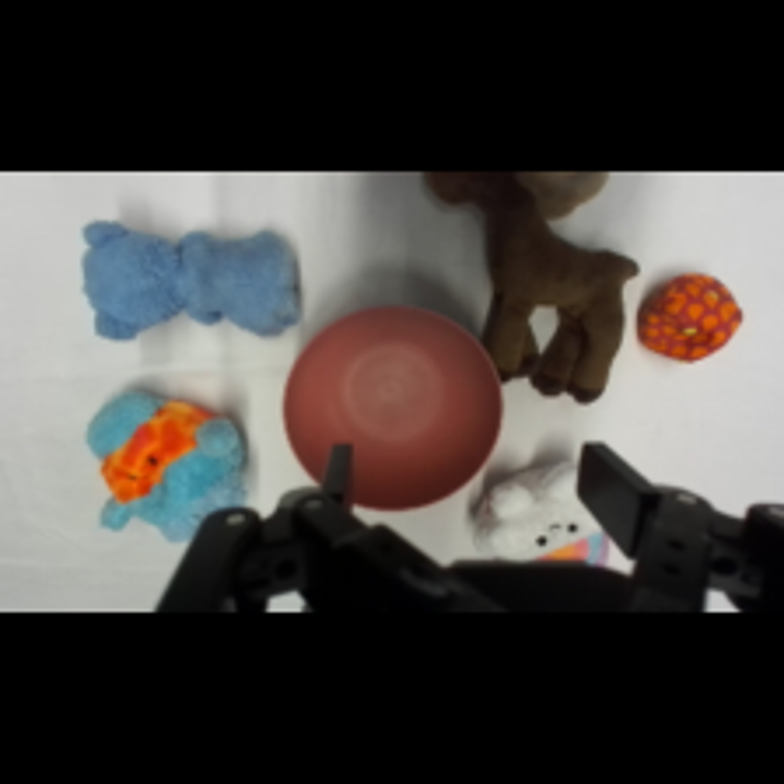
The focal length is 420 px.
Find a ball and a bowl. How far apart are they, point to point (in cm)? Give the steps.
Ball: at (687, 316), depth ≈ 32.7 cm
Bowl: at (393, 407), depth ≈ 39.8 cm
Gap across the image ≈ 23.8 cm
Depth gap = 39.8 - 32.7 = 7.1 cm
Total distance = √(gap across the image² + depth gap²) = √(23.8² + 7.1²) = 24.8 cm
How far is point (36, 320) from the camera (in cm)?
37.2
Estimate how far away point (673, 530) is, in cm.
8.9
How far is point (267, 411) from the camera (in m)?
0.402
